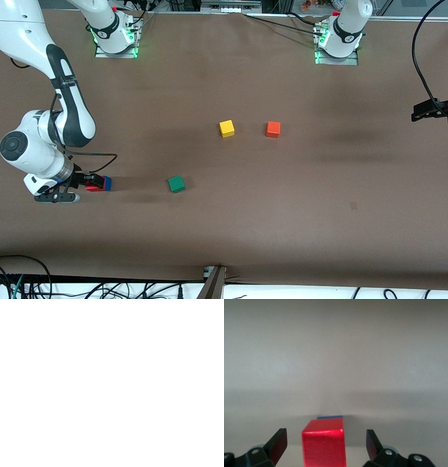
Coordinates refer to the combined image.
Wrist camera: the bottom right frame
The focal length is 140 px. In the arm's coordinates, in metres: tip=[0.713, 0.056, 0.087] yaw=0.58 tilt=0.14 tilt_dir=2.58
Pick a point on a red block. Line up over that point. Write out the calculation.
Red block: pixel (324, 446)
Going straight down, the gripper lands at: (328, 432)
Gap right in the image ~ -0.004 m
Gap up in the image ~ -0.018 m
Image right, in the arm's axes = (cos(yaw), sin(yaw)) = (cos(0.58), sin(0.58)) = (0.836, 0.548)
Image up, in the arm's axes = (-sin(yaw), cos(yaw)) = (-0.548, 0.836)
Move = gap right * image right + gap up * image up = -0.004 * (0.836, 0.548) + (-0.018) * (-0.548, 0.836) = (0.007, -0.017) m
Target = tip + move = (0.713, 0.056) + (0.007, -0.017) = (0.720, 0.039) m
Distance to move = sqrt(0.007**2 + (-0.017)**2) = 0.018 m
Lined up already (within 0.02 m)? 0.018 < 0.02, so yes
